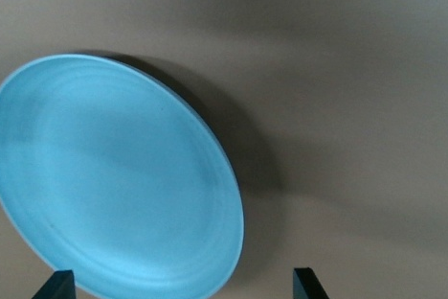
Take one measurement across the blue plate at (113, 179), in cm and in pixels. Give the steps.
True size ≈ 20.1 cm
Opposite edges: (10, 76), (220, 286)
Size in the image = √((220 - 10)² + (286 - 76)²) = 297 px
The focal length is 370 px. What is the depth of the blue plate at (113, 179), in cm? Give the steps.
Depth = focal length · true size / size in the image = 370 · 20.1 / 297 = 25.0 cm
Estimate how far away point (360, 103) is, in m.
0.201
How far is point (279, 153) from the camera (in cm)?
22.9
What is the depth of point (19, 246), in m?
0.357
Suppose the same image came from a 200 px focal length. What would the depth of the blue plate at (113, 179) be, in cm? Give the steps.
Depth = focal length · true size / size in the image = 200 · 20.1 / 297 = 13.5 cm
